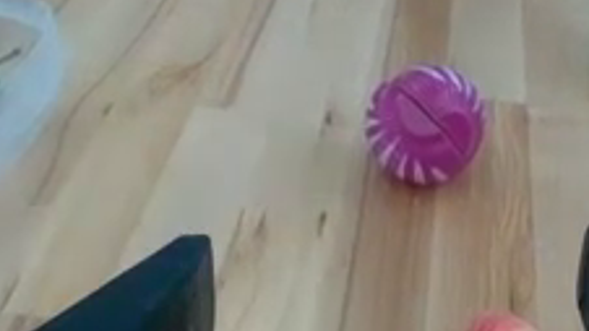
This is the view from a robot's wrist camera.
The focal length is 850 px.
Tell me if the pink striped ball is wider than 23 millimetres. Answer yes or no.
Yes
Work out how far the pink striped ball is from the camera's viewpoint. No need to be exact.
Approx. 378 millimetres
